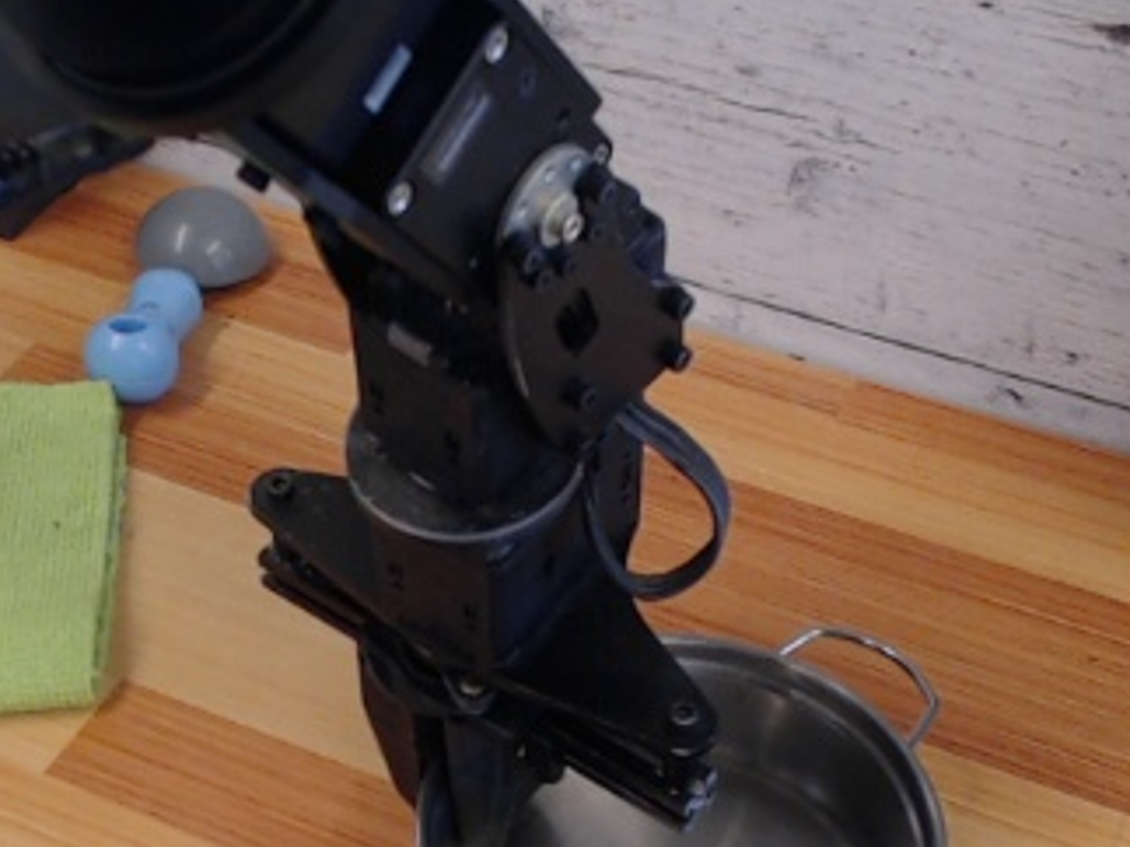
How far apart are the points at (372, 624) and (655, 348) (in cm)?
9.4
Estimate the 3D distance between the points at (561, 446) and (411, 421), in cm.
2.5
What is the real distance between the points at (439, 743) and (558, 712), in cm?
4.6
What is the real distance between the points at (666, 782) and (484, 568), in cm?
6.0
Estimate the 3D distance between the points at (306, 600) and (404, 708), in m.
0.03
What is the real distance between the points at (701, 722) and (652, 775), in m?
0.02
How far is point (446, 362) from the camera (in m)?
0.32
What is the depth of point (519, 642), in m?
0.38
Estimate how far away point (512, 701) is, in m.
0.39
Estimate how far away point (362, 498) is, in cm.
34.9
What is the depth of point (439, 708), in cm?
42.4
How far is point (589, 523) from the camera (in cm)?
38.0
